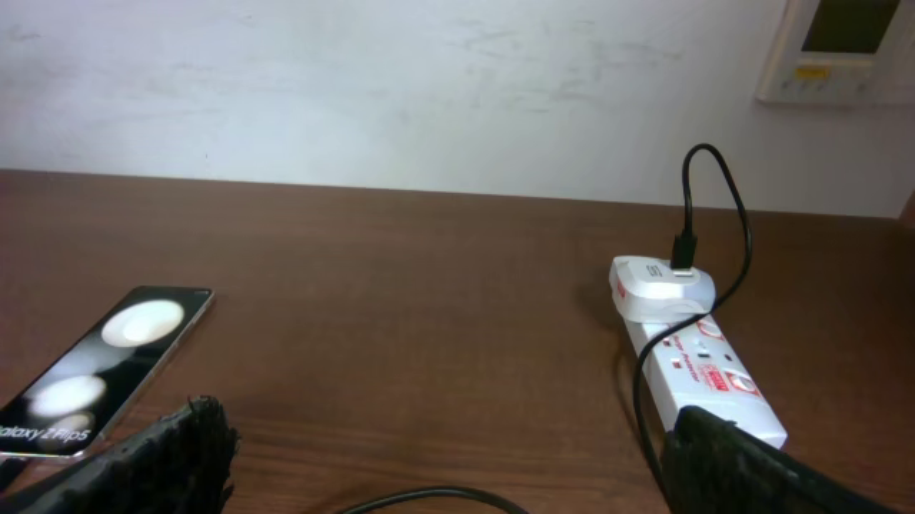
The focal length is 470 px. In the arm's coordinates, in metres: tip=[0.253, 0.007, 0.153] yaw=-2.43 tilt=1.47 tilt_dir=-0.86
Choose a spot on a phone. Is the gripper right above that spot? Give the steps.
Phone: at (65, 411)
Spot straight below the gripper: below the image
Error right in the image ≈ -0.240 m
Error up in the image ≈ 0.133 m
Image right, in the arm's axes = (cos(yaw), sin(yaw)) = (cos(-2.43), sin(-2.43)) = (-0.757, -0.653)
Image up, in the arm's axes = (-sin(yaw), cos(yaw)) = (0.653, -0.757)
Move = error right · image right + error up · image up = -0.240 · (-0.757, -0.653) + 0.133 · (0.653, -0.757) = (0.269, 0.056) m
Target = tip + move = (0.253, 0.007) + (0.269, 0.056) = (0.522, 0.063) m
Length of the move = √(0.269² + 0.056²) = 0.275 m
Lined up (within 0.02 m)? 0.275 ≥ 0.02, so no
